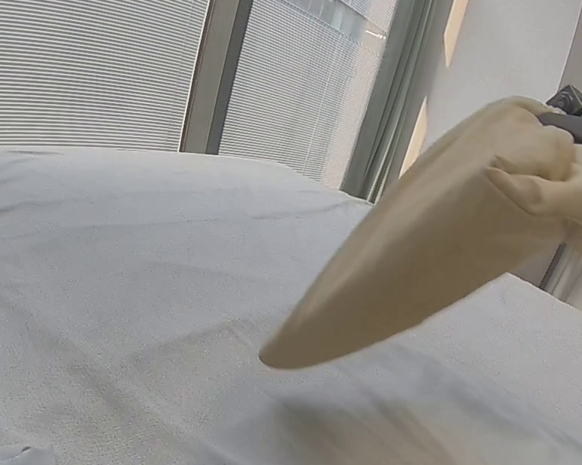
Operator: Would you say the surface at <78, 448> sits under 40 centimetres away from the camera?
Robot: yes
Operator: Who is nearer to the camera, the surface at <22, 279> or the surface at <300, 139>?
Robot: the surface at <22, 279>
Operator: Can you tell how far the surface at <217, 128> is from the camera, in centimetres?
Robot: ~152.2 centimetres
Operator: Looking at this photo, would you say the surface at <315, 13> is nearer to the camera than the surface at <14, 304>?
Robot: no
